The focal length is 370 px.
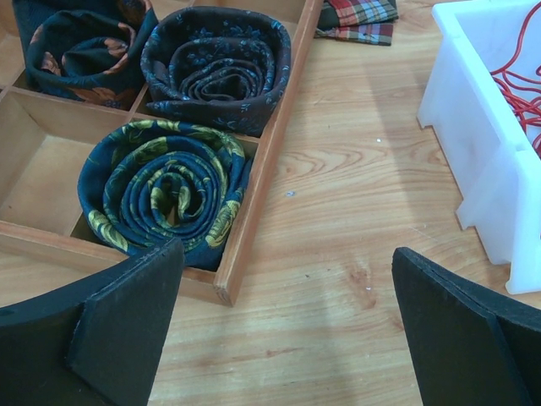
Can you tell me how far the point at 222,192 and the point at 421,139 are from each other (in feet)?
0.541

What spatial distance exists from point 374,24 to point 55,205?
316 millimetres

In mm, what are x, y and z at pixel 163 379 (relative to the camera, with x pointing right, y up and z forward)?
(-59, -98, 204)

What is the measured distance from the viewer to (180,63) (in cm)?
24.8

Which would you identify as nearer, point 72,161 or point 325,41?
point 72,161

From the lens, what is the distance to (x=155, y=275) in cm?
12.2

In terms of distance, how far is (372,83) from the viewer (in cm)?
31.2

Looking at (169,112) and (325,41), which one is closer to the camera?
(169,112)

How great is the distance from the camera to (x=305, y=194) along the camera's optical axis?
0.848ft

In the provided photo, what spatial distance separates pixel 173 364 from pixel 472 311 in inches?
6.88

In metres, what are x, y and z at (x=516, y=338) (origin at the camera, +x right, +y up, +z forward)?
(0.047, -0.026, 0.066)

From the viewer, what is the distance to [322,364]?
199mm

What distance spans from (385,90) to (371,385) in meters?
0.229

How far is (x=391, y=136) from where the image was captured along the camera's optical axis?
280 mm

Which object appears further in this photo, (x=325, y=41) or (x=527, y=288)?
(x=325, y=41)

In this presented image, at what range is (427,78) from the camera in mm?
311

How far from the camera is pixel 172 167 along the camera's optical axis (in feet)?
0.717
